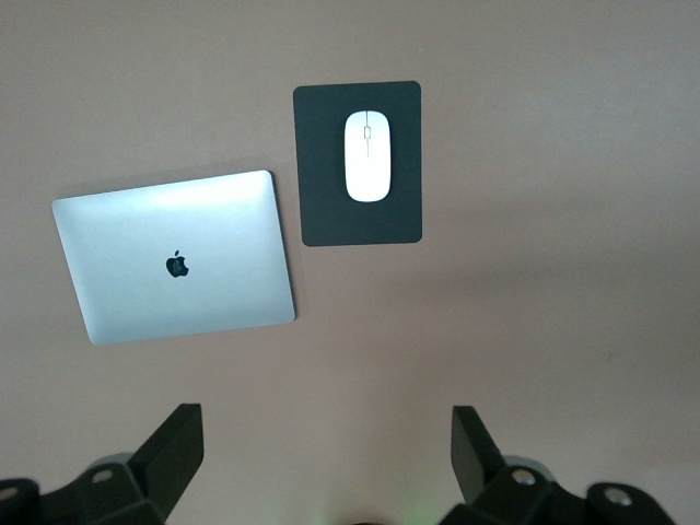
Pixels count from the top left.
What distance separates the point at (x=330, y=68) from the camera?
538 mm.

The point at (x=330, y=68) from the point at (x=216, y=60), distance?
147 mm.

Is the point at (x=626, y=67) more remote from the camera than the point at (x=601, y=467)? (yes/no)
No.

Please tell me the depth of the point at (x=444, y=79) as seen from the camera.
540 mm.

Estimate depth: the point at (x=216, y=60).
537 mm.

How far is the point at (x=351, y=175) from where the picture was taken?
546 mm.

